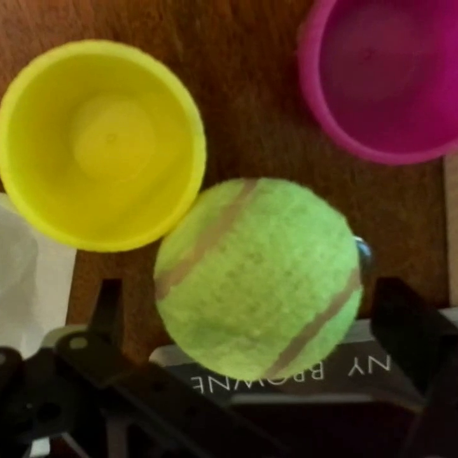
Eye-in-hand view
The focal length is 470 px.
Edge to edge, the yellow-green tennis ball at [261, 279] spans 6 cm.
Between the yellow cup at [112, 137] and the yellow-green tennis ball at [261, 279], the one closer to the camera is the yellow-green tennis ball.
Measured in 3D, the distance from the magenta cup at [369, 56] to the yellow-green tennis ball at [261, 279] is 9 cm.
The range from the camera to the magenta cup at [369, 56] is 15 cm.
